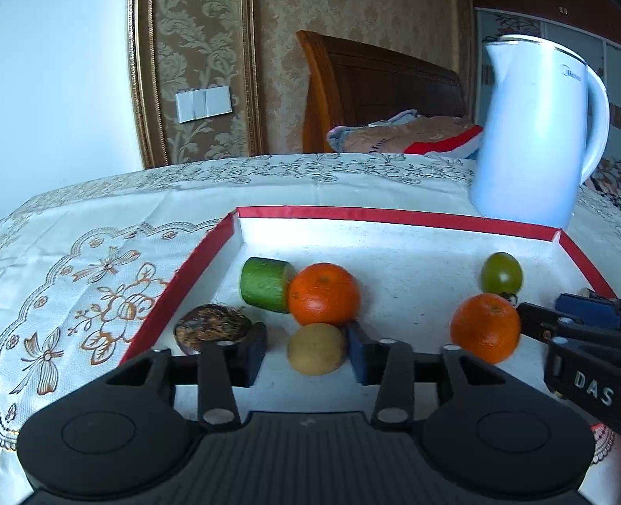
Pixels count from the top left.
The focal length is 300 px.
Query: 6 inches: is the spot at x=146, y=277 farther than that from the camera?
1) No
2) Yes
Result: 2
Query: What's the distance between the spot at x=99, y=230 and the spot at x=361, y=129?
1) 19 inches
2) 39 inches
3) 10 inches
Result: 2
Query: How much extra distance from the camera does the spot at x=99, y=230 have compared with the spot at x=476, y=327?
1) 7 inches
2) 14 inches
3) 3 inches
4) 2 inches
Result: 1
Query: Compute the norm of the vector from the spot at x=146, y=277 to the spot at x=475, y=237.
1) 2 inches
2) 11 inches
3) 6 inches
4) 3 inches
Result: 2
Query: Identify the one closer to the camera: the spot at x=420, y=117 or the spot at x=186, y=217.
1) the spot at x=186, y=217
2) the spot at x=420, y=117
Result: 1
